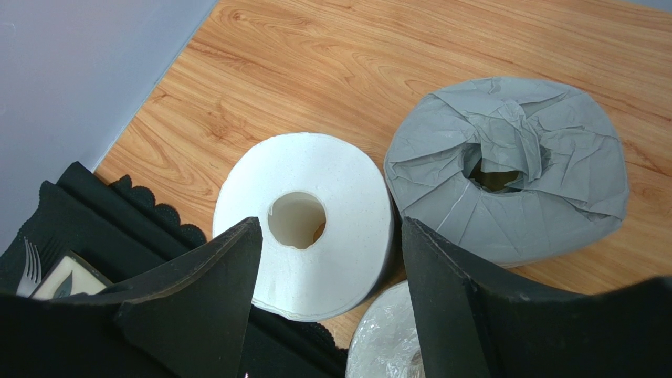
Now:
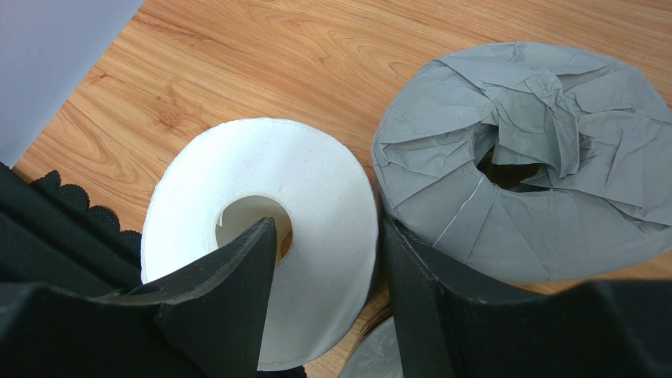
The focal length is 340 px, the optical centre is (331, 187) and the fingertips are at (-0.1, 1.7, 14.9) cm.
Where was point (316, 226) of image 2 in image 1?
[344, 214]
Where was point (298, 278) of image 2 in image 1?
[329, 254]
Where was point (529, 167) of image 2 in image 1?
[510, 173]
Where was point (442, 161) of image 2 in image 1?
[437, 174]
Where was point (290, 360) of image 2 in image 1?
[324, 313]
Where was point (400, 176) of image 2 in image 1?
[406, 187]
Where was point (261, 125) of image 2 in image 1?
[301, 138]
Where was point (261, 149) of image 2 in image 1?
[302, 156]
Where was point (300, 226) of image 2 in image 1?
[331, 214]
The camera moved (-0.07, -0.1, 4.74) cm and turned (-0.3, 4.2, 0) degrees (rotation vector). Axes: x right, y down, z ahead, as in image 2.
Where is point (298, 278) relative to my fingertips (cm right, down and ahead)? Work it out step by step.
In image 1: (329, 254)
Lens distortion: small
Without the rotation = (329, 254) rotated by (0.3, -4.2, 0) degrees = (304, 252)
Parallax in y = 252 - 278 = -26 px
Pixels from centre = 252 - 187 = 65 px
Depth = (focal length × move down - pixels from centre × move ahead) / parallax = (340 × (-0.1) - 65 × 4.74) / (-26) = (-34 - 308.1) / (-26) = -342.1 / (-26) = 13.2 cm
Right of the camera = (x - centre x) × depth / focal length = (298 - 331) × 13.2 / 340 = -1.3 cm
Down from the camera = (y - centre y) × depth / focal length = (278 - 187) × 13.2 / 340 = 3.5 cm
From the fingertips = (right, down, depth) - fingertips = (-1.3, 3.5, 13.2) - (-0.1, 1.7, 14.9) = (-1.2, 1.8, -1.7) cm
Would the fingertips close on that exact spot? maybe
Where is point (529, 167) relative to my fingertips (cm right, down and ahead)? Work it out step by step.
In image 1: (510, 173)
Lens distortion: small
Without the rotation = (510, 173) rotated by (0.3, -4.2, 0) degrees = (479, 172)
Parallax in x = 479 - 529 = -50 px
Pixels from centre = 479 - 331 = 148 px
Depth = (focal length × move right - pixels from centre × move ahead) / parallax = (340 × (-0.07) - 148 × 4.74) / (-50) = (-23.8 - 701.52) / (-50) = -725.32 / (-50) = 14.5 cm
Right of the camera = (x - centre x) × depth / focal length = (529 - 331) × 14.5 / 340 = 8.4 cm
Down from the camera = (y - centre y) × depth / focal length = (167 - 187) × 14.5 / 340 = -0.9 cm
From the fingertips = (right, down, depth) - fingertips = (8.4, -0.9, 14.5) - (-0.1, 1.7, 14.9) = (8.5, -2.6, -0.4) cm
Would the fingertips close on that exact spot? no
